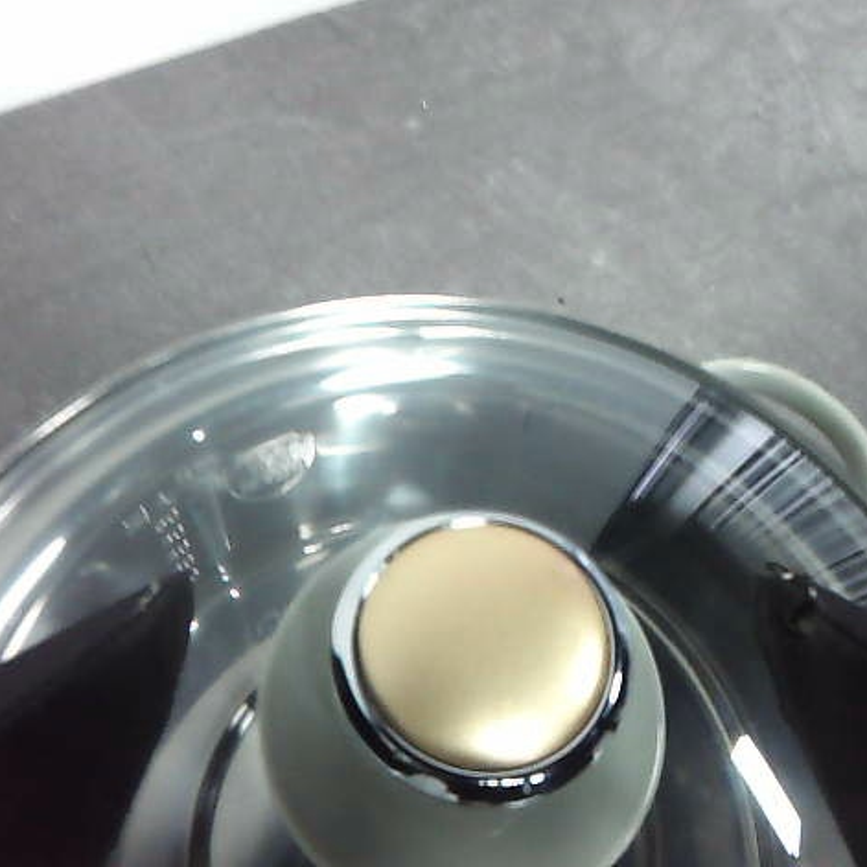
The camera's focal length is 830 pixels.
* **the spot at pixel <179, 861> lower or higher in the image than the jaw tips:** lower
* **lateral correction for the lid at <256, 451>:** left
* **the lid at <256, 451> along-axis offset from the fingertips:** 9.7cm
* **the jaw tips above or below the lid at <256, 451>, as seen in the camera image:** below
